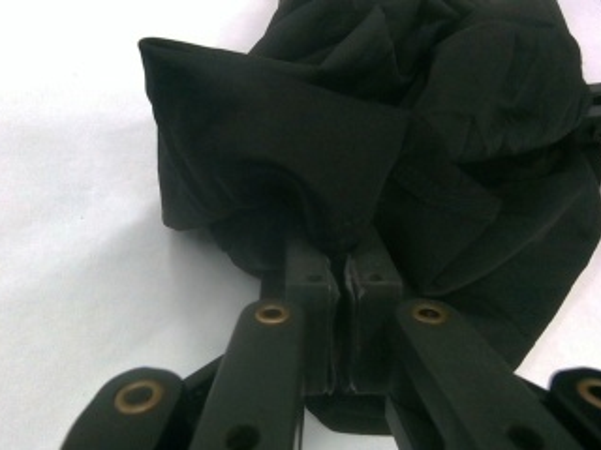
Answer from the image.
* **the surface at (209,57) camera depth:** 0.09 m
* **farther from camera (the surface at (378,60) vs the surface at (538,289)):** the surface at (538,289)
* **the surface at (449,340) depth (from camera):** 0.07 m
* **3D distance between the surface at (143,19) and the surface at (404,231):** 0.15 m
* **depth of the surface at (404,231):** 0.14 m
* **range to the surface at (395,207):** 0.13 m
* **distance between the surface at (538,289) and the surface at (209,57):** 0.17 m
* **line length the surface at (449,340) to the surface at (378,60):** 0.08 m
